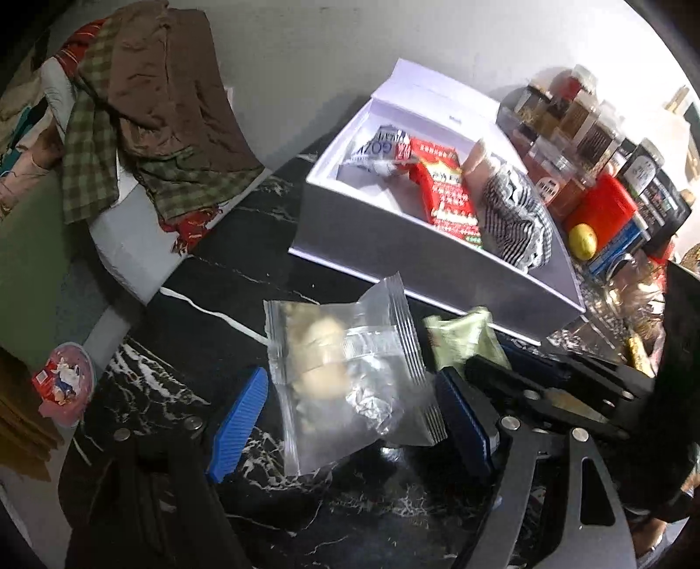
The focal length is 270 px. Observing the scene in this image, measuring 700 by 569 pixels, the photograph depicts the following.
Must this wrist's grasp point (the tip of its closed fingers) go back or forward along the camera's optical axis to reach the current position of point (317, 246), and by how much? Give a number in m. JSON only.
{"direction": "forward", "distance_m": 0.037}

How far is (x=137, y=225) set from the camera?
424 mm

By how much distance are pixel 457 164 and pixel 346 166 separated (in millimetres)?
111

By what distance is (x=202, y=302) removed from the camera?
0.142 meters

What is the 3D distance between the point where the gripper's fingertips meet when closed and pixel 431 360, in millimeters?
60

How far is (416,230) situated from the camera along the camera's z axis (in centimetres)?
13.9

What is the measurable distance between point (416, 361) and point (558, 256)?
190 mm

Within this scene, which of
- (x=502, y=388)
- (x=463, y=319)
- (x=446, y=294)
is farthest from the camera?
(x=446, y=294)

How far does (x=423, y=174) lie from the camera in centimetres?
20.6

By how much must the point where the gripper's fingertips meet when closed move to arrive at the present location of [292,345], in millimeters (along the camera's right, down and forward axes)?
(-28, -10, -1)

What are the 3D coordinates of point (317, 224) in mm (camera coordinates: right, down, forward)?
(-18, -42, 152)

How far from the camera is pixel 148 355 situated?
0.380ft

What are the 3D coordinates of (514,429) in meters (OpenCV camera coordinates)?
(0.053, 0.043, 0.066)

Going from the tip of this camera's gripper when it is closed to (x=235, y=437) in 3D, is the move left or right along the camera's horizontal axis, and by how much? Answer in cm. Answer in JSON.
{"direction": "left", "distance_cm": 3.8}

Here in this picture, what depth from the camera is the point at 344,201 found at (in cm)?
13.4

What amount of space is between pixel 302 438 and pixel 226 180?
651 mm

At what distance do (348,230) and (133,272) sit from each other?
49.8 centimetres

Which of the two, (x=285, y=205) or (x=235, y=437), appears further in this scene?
(x=285, y=205)

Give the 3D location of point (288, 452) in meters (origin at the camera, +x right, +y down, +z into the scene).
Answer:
(-0.030, 0.076, 0.112)

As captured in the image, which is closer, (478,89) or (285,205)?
(285,205)

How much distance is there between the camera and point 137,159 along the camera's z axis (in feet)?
1.238

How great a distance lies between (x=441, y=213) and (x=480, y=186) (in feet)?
0.194

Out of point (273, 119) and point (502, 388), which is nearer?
point (502, 388)

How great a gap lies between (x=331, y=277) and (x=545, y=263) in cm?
19.4

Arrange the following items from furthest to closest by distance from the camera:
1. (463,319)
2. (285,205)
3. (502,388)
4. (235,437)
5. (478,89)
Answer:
(478,89) > (285,205) > (463,319) > (502,388) > (235,437)

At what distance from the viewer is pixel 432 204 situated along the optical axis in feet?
0.652

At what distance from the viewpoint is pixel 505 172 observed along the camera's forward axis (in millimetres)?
194
